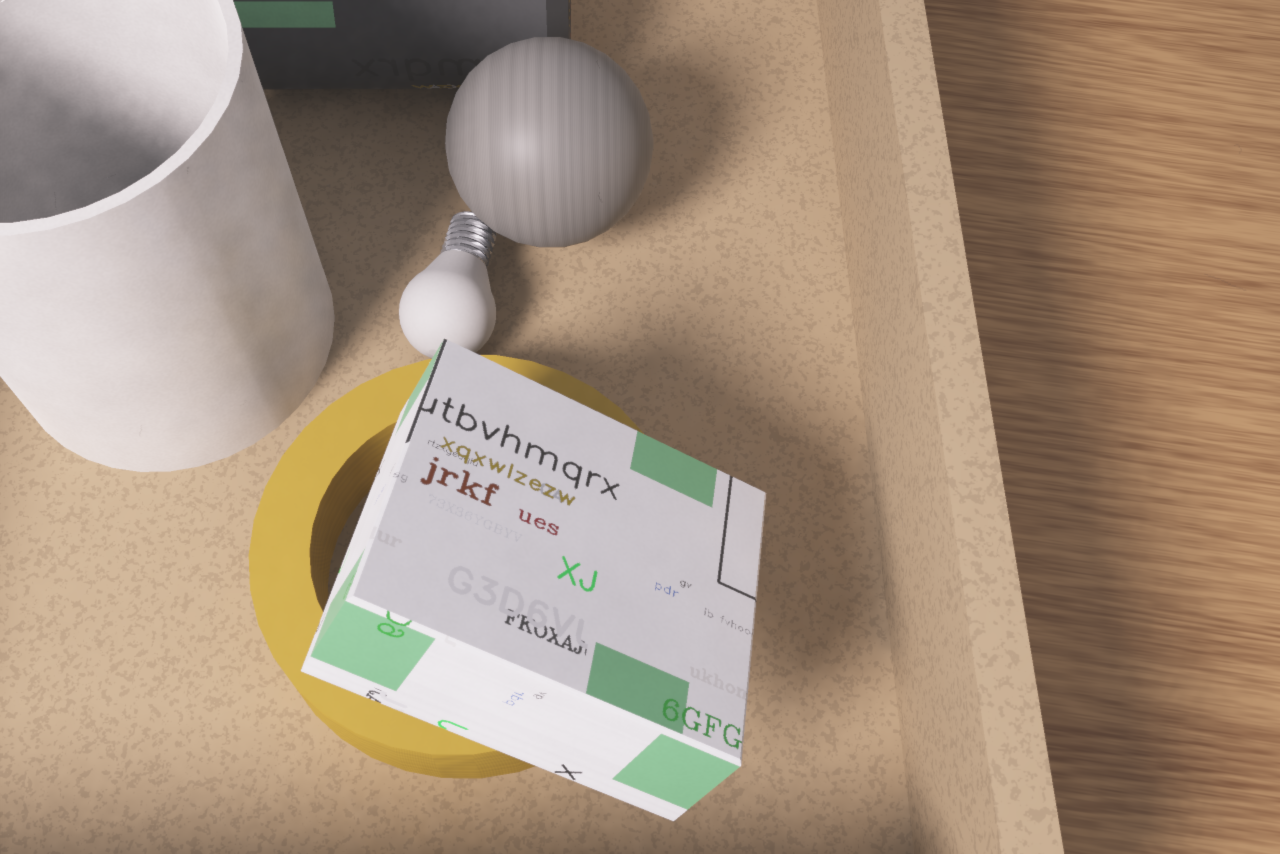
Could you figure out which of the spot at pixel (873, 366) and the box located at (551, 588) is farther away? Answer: spot at pixel (873, 366)
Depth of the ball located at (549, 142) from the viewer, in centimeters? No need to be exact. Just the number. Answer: 34
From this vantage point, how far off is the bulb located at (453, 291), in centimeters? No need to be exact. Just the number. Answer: 36
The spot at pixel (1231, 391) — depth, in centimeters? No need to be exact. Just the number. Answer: 38
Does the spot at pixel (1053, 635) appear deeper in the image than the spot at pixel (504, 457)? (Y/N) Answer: Y
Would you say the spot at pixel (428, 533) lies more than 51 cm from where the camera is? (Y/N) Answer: N
